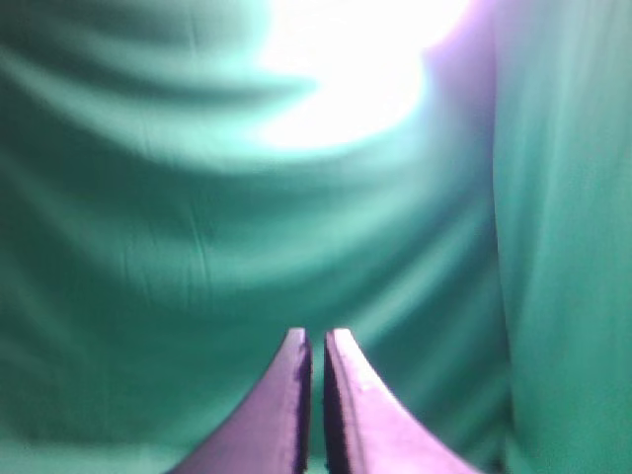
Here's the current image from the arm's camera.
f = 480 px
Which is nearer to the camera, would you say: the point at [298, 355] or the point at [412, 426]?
I'd say the point at [412, 426].
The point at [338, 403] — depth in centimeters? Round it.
Approximately 9 cm.
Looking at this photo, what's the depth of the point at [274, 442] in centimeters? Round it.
Maybe 7 cm.
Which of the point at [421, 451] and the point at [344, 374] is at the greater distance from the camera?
the point at [344, 374]
